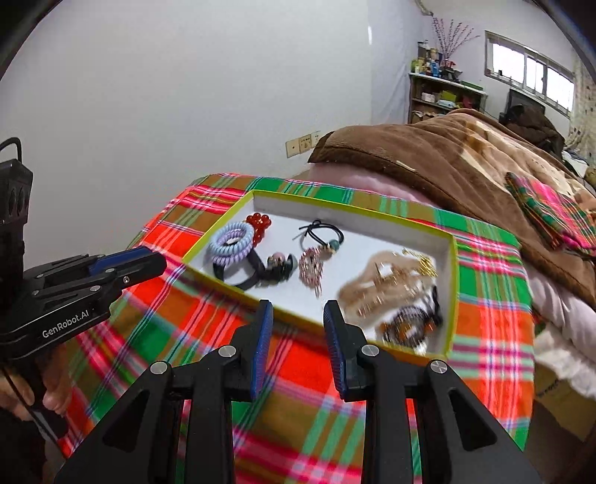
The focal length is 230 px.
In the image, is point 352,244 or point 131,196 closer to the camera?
point 352,244

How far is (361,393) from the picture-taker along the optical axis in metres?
0.065

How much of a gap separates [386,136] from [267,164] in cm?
74.9

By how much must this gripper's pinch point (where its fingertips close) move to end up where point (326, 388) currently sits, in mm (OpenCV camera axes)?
(23, 75, 32)

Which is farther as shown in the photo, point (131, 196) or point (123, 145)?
point (131, 196)

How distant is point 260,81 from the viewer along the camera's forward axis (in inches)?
31.35

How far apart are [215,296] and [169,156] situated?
754mm

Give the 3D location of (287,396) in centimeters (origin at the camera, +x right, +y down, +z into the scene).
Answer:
(-0.7, 11.9, 15.8)

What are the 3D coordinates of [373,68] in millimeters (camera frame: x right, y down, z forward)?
(534, -1265, 1154)

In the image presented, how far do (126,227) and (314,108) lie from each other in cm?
108.9

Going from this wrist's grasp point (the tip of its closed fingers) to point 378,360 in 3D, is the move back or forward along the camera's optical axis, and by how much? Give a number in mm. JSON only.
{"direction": "back", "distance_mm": 58}

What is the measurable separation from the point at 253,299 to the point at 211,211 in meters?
0.213

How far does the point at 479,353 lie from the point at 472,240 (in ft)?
0.534

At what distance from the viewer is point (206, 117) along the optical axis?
2.448 feet

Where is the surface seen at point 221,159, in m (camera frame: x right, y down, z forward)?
(-0.322, -0.393, 0.901)

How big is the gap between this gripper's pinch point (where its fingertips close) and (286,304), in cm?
9.3

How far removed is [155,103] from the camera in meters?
0.573

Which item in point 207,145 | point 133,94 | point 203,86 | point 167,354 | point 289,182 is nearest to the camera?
point 167,354

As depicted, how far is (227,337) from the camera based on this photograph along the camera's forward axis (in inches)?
7.91

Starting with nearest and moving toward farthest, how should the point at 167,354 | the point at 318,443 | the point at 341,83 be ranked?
the point at 318,443 → the point at 167,354 → the point at 341,83

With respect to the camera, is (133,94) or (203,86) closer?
(133,94)

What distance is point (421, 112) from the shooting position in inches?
65.09

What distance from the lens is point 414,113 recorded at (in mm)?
1691

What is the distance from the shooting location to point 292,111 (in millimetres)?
999

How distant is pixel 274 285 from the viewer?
0.237 m

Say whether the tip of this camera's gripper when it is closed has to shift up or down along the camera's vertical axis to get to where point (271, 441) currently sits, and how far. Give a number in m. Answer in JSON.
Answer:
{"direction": "down", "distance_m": 0.112}

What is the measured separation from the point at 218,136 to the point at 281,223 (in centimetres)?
74.8
